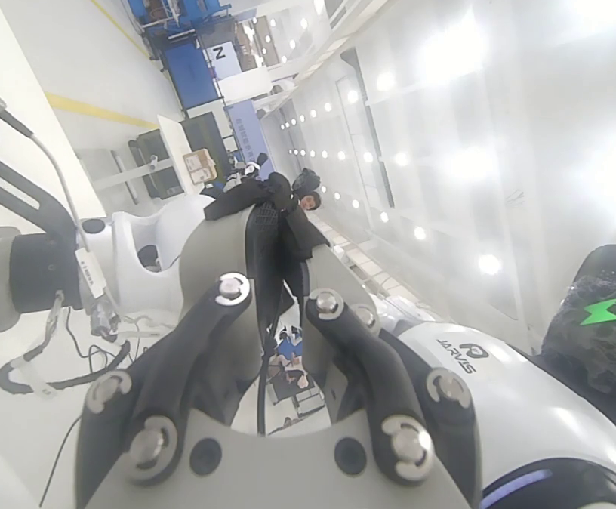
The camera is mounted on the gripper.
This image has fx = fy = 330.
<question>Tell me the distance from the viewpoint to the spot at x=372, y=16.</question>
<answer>5.665 metres</answer>
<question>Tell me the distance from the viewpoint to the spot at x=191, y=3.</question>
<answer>4.605 metres</answer>
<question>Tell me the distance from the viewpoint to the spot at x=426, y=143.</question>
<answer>5.465 metres</answer>
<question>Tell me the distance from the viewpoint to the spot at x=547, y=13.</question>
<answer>3.362 metres</answer>
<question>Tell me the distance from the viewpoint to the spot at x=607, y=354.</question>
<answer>0.510 metres</answer>
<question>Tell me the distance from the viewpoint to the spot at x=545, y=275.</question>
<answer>4.421 metres</answer>
